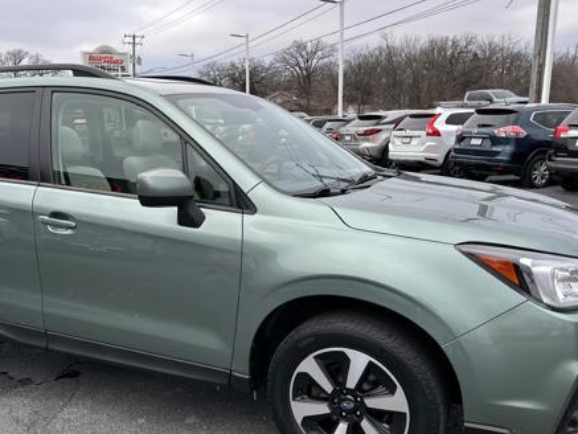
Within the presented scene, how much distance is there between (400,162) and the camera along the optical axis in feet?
47.2

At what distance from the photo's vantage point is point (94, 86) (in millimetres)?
3071

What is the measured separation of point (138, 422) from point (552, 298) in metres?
2.09

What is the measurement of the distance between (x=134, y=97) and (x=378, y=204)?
132 cm

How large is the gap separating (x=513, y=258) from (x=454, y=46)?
2334 inches

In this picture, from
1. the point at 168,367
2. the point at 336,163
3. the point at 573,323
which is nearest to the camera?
the point at 573,323

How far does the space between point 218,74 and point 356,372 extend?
65.3m

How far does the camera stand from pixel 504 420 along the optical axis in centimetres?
231

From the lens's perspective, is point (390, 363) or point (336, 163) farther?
point (336, 163)

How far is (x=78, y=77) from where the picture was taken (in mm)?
3194

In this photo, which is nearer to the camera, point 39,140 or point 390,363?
point 390,363

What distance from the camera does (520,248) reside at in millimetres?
2347

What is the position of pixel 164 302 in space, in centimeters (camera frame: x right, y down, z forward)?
(-59, 40, 276)

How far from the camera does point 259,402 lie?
11.0 feet

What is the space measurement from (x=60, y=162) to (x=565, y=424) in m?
2.60

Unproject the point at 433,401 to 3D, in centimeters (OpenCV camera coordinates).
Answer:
(56, 72, 235)

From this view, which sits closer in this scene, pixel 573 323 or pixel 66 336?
pixel 573 323

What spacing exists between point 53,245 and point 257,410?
1414mm

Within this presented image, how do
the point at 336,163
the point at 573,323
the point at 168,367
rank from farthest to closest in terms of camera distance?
1. the point at 336,163
2. the point at 168,367
3. the point at 573,323

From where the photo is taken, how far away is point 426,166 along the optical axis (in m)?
14.0

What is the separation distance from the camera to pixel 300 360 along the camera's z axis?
2.55 m

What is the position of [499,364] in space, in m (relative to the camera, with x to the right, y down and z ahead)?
(0.77, 0.55, 2.25)

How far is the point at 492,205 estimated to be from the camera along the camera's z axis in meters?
2.88
